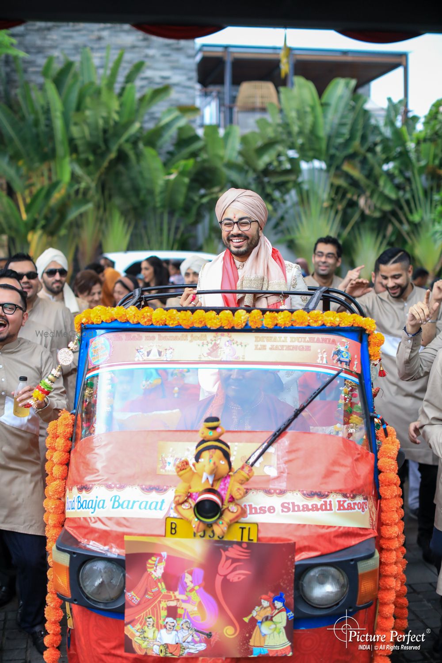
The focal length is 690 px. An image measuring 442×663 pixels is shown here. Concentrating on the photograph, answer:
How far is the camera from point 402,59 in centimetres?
2277

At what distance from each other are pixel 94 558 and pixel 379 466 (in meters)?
1.43

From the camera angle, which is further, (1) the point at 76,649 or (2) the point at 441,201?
(2) the point at 441,201

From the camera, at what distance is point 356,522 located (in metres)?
3.04

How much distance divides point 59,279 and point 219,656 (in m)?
4.97

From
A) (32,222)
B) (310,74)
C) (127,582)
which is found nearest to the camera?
(127,582)

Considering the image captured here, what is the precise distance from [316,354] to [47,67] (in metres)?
16.7

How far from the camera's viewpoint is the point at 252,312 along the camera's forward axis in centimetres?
346

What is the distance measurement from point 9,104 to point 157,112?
14.1ft

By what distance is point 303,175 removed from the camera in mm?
19406

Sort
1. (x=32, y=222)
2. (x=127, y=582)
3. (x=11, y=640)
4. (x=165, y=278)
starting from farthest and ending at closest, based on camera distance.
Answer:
(x=32, y=222) > (x=165, y=278) > (x=11, y=640) > (x=127, y=582)

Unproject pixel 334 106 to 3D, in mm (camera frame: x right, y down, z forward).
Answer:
(2951, -5839, 17922)

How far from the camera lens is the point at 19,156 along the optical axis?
1675 centimetres

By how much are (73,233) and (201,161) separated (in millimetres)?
3746

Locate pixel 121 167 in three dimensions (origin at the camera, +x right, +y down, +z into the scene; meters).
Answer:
(-2.50, -4.12, 17.33)

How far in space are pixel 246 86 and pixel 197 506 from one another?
20827 millimetres

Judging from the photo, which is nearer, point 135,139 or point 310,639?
point 310,639

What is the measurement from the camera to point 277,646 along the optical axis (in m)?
2.80

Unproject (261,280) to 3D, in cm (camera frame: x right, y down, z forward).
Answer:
(26, -32, 436)

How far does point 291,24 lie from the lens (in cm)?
816

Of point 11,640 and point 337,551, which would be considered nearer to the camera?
point 337,551

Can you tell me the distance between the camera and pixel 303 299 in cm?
477

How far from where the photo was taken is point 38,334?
5469 mm
